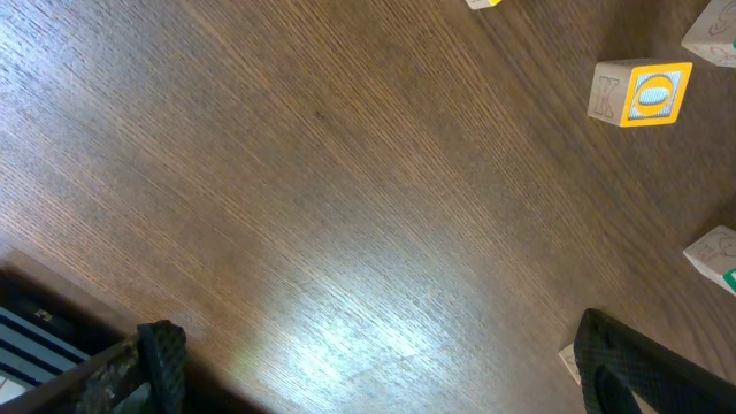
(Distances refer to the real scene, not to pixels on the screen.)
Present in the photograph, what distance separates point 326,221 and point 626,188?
19.9 cm

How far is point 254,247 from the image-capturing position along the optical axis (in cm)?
25.2

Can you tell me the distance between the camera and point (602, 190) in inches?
9.62

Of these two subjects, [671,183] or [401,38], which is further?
[671,183]

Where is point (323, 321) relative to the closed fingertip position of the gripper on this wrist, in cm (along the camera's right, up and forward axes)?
(-3.3, -5.2, 18.6)

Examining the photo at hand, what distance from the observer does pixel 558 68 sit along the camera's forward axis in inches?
8.29

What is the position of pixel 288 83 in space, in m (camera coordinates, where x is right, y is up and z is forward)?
(-0.045, 0.069, 0.208)

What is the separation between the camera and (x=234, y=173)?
0.750ft

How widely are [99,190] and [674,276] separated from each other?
40.4 centimetres

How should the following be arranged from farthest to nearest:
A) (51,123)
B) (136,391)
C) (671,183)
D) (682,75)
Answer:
(671,183), (51,123), (682,75), (136,391)

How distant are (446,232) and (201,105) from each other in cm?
17.1

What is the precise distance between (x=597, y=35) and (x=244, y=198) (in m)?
0.226

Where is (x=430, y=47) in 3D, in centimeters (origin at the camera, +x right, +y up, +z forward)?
(3.4, 8.7, 20.3)

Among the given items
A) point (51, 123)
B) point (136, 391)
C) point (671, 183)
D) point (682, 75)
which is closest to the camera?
point (136, 391)

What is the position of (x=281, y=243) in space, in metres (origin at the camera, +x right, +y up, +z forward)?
(-0.059, -0.024, 0.251)

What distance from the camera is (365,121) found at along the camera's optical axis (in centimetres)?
21.9

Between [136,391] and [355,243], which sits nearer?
[136,391]

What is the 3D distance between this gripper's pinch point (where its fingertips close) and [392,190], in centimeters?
15.0

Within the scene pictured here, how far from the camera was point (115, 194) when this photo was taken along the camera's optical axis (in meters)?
0.232

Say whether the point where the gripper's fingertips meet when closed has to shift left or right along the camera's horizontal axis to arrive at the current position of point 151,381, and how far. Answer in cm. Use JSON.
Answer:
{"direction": "left", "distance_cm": 4.4}

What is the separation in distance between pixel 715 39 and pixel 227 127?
26.3 centimetres

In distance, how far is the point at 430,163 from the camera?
0.232m

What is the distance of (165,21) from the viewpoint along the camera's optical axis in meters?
0.192

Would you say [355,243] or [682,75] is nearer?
[682,75]

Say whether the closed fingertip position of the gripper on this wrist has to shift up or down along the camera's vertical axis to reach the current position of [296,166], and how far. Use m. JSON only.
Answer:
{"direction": "up", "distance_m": 0.059}

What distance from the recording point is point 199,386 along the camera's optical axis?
0.302 meters

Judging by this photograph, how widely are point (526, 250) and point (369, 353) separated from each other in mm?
144
